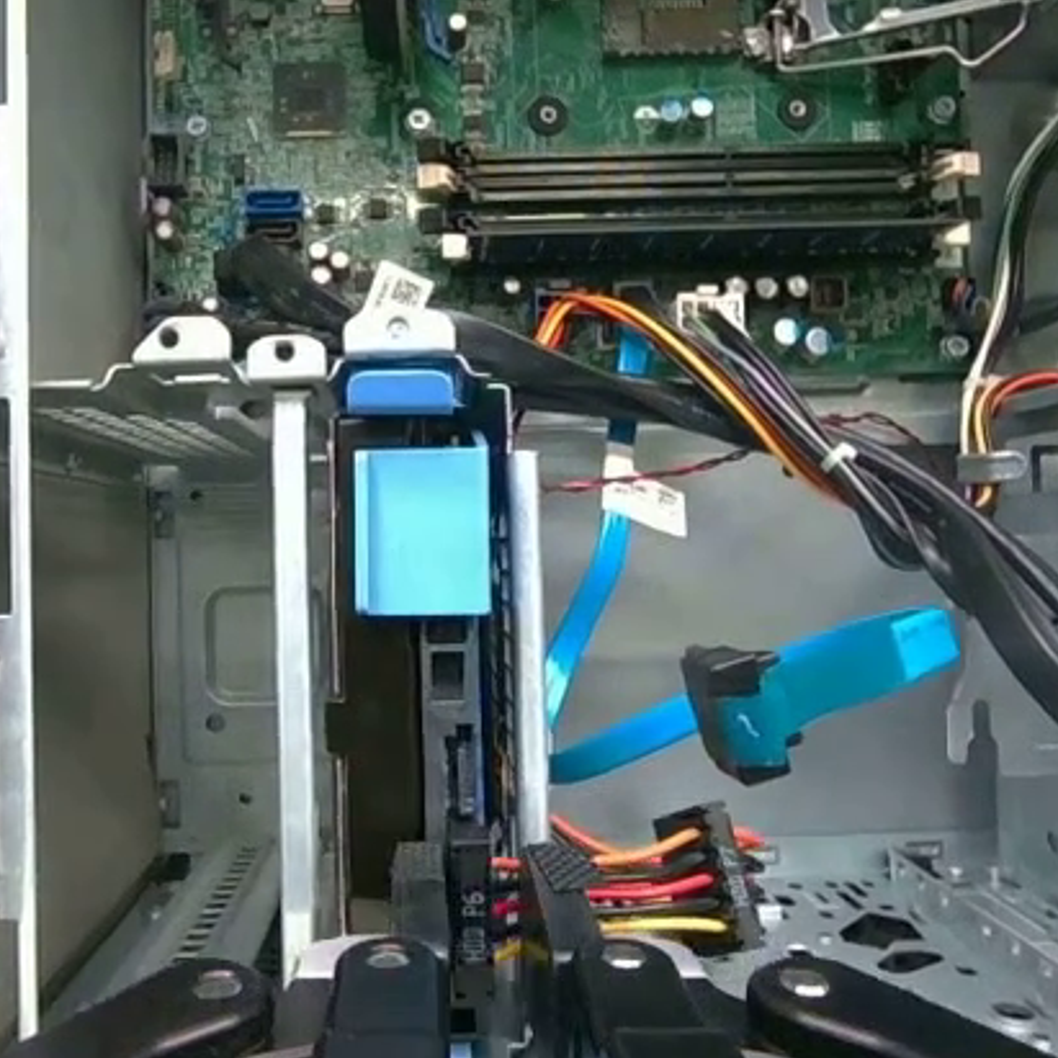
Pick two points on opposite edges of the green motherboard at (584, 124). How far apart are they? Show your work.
True size ~ 24.3 cm
Endpoints: (153, 124), (964, 124)
Size in the image = 964 - 153 = 811 px
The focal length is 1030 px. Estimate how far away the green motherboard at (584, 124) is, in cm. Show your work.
Distance from the camera = focal length * true size / size in the image = 1030 * 24.3 / 811 = 30.9 cm
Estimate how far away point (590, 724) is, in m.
0.32
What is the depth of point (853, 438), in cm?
25.3
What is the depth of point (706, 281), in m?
0.29
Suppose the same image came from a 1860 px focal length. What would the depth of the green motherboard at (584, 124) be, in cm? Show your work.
Distance from the camera = focal length * true size / size in the image = 1860 * 24.3 / 811 = 55.7 cm
